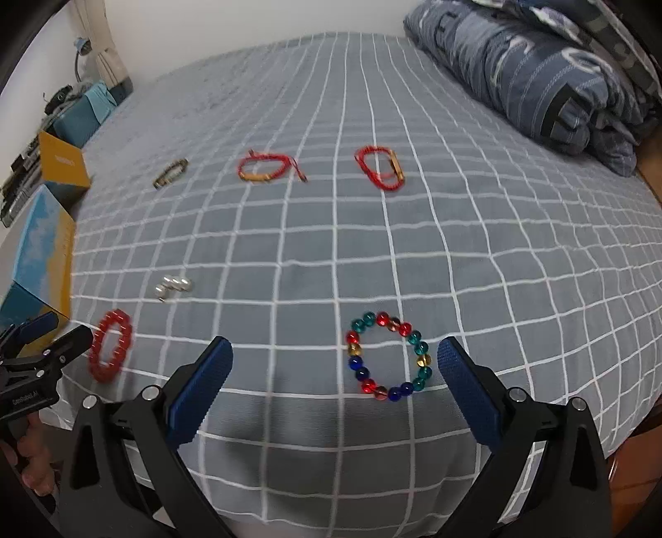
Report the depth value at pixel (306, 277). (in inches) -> 8.2 in
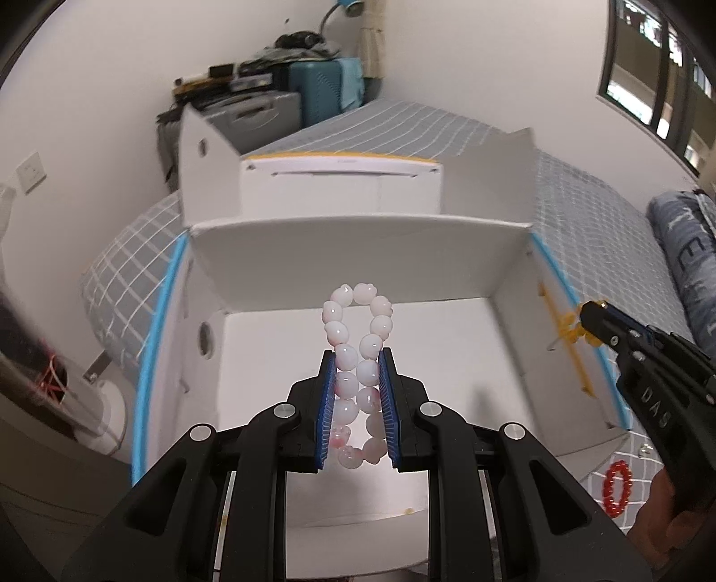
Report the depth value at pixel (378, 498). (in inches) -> 7.3 in
